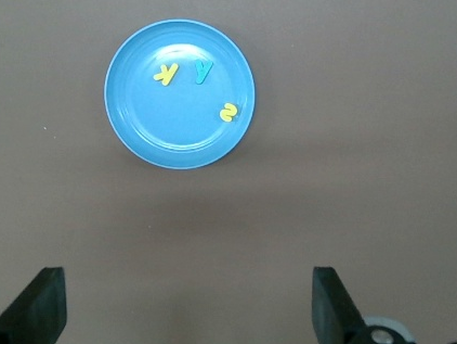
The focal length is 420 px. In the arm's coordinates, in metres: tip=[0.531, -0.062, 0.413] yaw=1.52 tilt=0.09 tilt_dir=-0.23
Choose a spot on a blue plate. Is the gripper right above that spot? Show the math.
Blue plate: at (159, 129)
Spot straight below the gripper: (214, 108)
Gap right in the image ~ -0.076 m
Gap up in the image ~ -0.028 m
Image right, in the arm's axes = (cos(yaw), sin(yaw)) = (cos(1.52), sin(1.52)) = (0.051, 0.999)
Image up, in the arm's axes = (-sin(yaw), cos(yaw)) = (-0.999, 0.051)
Move = gap right * image right + gap up * image up = -0.076 * (0.051, 0.999) + (-0.028) * (-0.999, 0.051) = (0.024, -0.077) m
New position = tip + move = (0.531, -0.062) + (0.024, -0.077) = (0.555, -0.139) m
Length of the move = sqrt(0.024**2 + (-0.077)**2) = 0.081 m
Lined up (within 0.02 m)? 0.081 >= 0.02, so no
